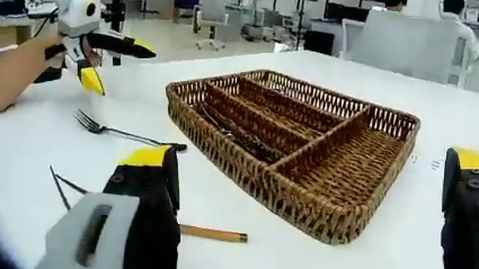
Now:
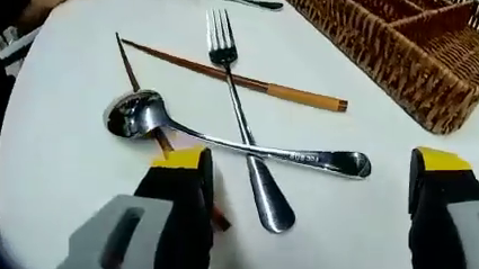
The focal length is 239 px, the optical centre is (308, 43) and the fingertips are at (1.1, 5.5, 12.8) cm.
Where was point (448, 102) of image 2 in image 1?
[334, 223]
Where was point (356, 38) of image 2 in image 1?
[249, 177]
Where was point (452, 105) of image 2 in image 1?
[339, 224]
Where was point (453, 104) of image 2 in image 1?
[340, 223]
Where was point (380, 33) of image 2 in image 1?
[264, 175]
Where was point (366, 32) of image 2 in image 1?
[254, 174]
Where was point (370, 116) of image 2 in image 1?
[269, 242]
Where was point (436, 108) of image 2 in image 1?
[327, 228]
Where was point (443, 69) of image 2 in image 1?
[321, 200]
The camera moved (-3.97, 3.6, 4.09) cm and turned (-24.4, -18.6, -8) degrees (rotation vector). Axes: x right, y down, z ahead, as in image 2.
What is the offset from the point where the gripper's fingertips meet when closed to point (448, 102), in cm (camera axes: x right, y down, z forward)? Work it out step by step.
Match in image 1: (334, 223)
Lens distortion: too large to triangulate
Depth by eye ≈ 14.6 cm
Right of the camera ≈ 9.9 cm
Down from the camera ≈ 4.2 cm
From the fingertips = (right, down, depth) - fingertips = (9.9, 4.2, 14.6) - (1.1, 5.5, 12.8) = (8.8, -1.3, 1.8) cm
Between the fingers? no
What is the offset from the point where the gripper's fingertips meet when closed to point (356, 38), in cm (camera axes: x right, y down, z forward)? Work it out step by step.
Match in image 1: (249, 177)
Lens distortion: too large to triangulate
Depth by eye ≈ 21.3 cm
Right of the camera = (x - centre x) · depth / focal length = (356 - 308) · 21.3 / 239 = 4.3 cm
Down from the camera = (y - centre y) · depth / focal length = (38 - 43) · 21.3 / 239 = -0.4 cm
From the fingertips = (right, down, depth) - fingertips = (4.3, -0.4, 21.3) - (1.1, 5.5, 12.8) = (3.2, -5.9, 8.5) cm
Between the fingers? no
